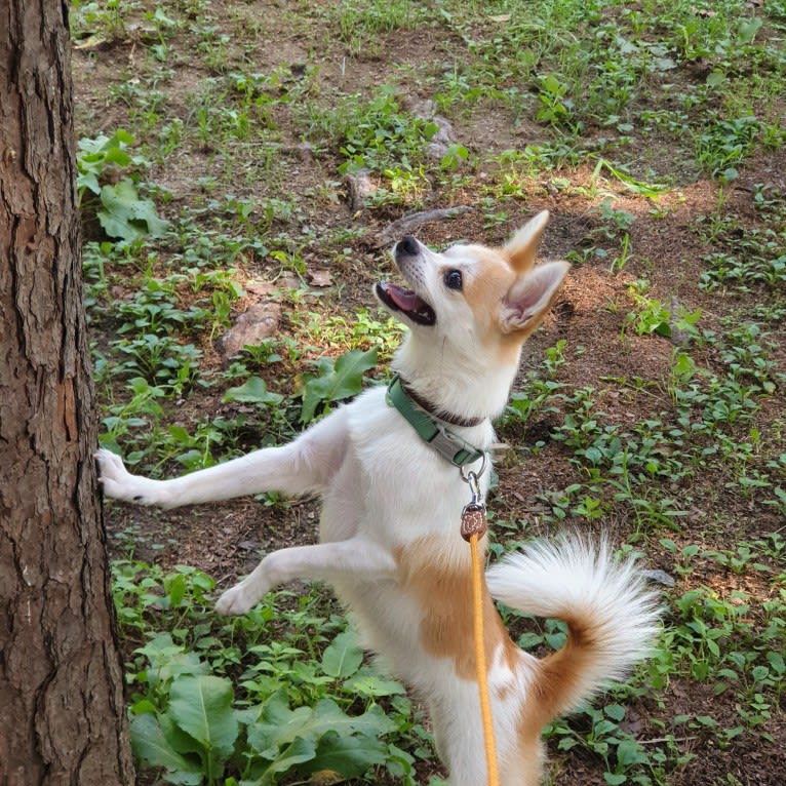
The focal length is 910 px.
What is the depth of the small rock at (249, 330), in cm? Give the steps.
Edges: (216, 347), (281, 311)
Real size ≈ 36.3 cm
Size in pixels = √((281 − 216)² + (347 − 311)²) = 74 px
Distance = focal length × real size ÷ size in pixels = 910 × 36.3 ÷ 74 = 446.4 cm
